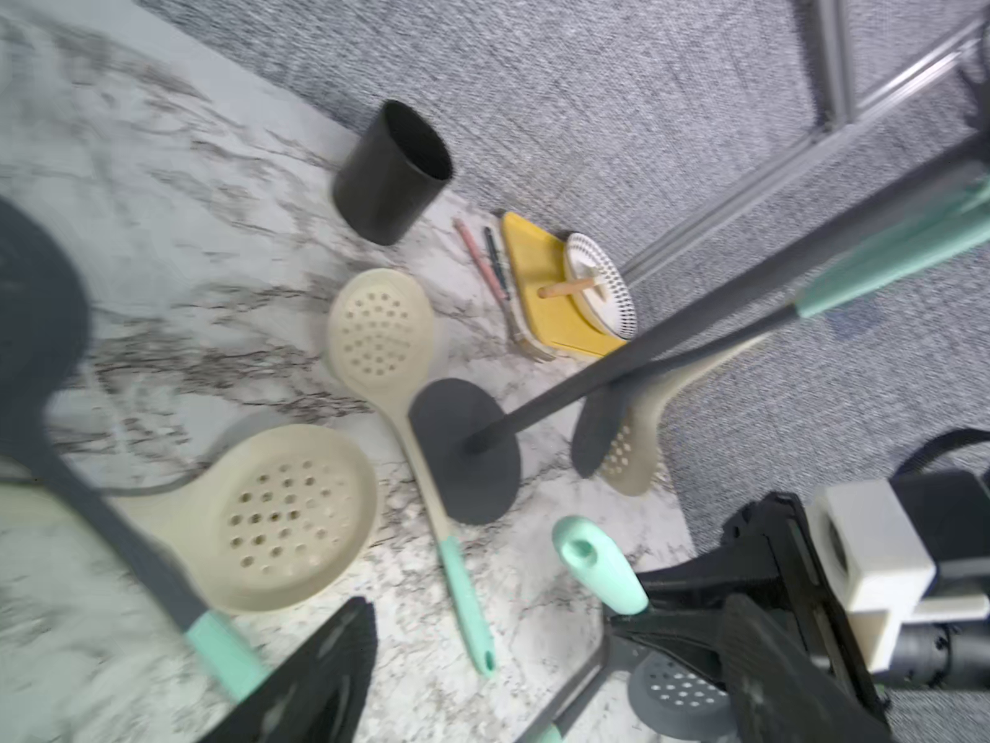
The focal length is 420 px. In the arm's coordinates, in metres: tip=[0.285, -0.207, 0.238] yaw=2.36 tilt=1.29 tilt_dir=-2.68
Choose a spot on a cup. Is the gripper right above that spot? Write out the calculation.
Cup: pixel (393, 173)
Where the gripper would land: (217, 681)
Offset right in the picture: about -0.032 m, after correcting for the viewing angle (in raw pixels, the point is right of the landing spot)
Offset up in the picture: about 0.337 m
Picture right, in the arm's axes = (cos(yaw), sin(yaw)) = (cos(2.36), sin(2.36)) = (-0.710, 0.704)
Picture up, in the arm's axes = (-sin(yaw), cos(yaw)) = (-0.704, -0.710)
Move = offset right * picture right + offset up * picture up = -0.032 * (-0.710, 0.704) + 0.337 * (-0.704, -0.710) = (-0.215, -0.262) m
Target = tip + move = (0.285, -0.207) + (-0.215, -0.262) = (0.070, -0.469) m
Distance to move = sqrt((-0.215)^2 + (-0.262)^2) = 0.339 m
Lined up (within 0.02 m)? 0.339 >= 0.02, so no
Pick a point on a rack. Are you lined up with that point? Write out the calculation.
Rack: pixel (641, 348)
Where the gripper would land: (217, 681)
Offset right in the picture: about 0.119 m
Offset up in the picture: about 0.168 m
Picture right, in the arm's axes = (cos(yaw), sin(yaw)) = (cos(2.36), sin(2.36)) = (-0.710, 0.704)
Picture up, in the arm's axes = (-sin(yaw), cos(yaw)) = (-0.704, -0.710)
Move = offset right * picture right + offset up * picture up = 0.119 * (-0.710, 0.704) + 0.168 * (-0.704, -0.710) = (-0.203, -0.036) m
Target = tip + move = (0.285, -0.207) + (-0.203, -0.036) = (0.082, -0.243) m
Distance to move = sqrt((-0.203)^2 + (-0.036)^2) = 0.206 m
Lined up (within 0.02 m)? 0.206 >= 0.02, so no
